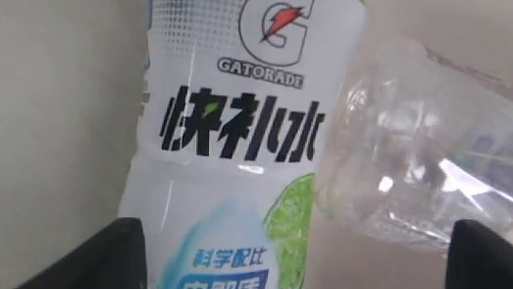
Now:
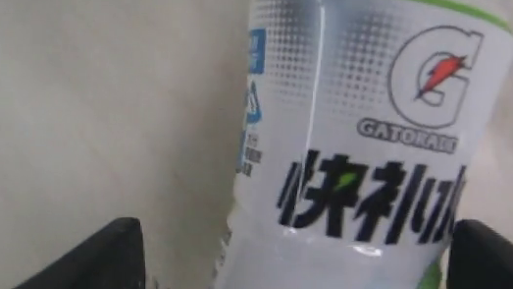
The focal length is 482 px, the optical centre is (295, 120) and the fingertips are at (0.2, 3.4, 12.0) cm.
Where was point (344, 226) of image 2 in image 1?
[211, 146]
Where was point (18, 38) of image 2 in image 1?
out of view
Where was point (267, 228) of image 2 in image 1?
[152, 154]
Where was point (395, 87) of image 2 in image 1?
[244, 31]
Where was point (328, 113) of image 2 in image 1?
[194, 54]
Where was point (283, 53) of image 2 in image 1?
[163, 8]
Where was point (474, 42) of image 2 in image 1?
out of view
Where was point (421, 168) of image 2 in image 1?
[271, 99]
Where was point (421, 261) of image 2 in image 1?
[279, 177]
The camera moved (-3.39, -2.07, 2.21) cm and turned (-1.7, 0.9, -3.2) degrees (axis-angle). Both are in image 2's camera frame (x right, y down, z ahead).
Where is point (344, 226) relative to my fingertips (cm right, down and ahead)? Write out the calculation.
In image 1: (211, 146)
Lens distortion: small
With the camera's turn undone = (211, 146) rotated by (1.7, -0.9, 3.2) degrees = (202, 127)
Parallax in x = 202 − 344 = -142 px
Pixels from centre = 202 − 295 = -93 px
Depth = (focal length × move right − pixels from centre × move ahead) ÷ parallax = (482 × (-3.39) − (-93) × 2.21) ÷ (-142) = (-1633.98 − (-205.53)) ÷ (-142) = -1428.45 ÷ (-142) = 10.1 cm
Right of the camera = (x − centre x) × depth ÷ focal length = (344 − 295) × 10.1 ÷ 482 = 1.0 cm
Down from the camera = (y − centre y) × depth ÷ focal length = (226 − 120) × 10.1 ÷ 482 = 2.2 cm
From the fingertips = (right, down, depth) − fingertips = (1.0, 2.2, 10.1) − (0.2, 3.4, 12.0) = (0.8, -1.2, -1.9) cm
Would closing now pinch that exact spot? no
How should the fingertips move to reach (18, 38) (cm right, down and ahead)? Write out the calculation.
In image 1: out of view, so can't triangulate
Depth ≈ 16.4 cm
Right of the camera ≈ -9.3 cm
Down from the camera ≈ -2.7 cm
From the fingertips = (right, down, depth) − fingertips = (-9.3, -2.7, 16.4) − (0.2, 3.4, 12.0) = (-9.5, -6.1, 4.4) cm
Would closing now pinch that exact spot? no
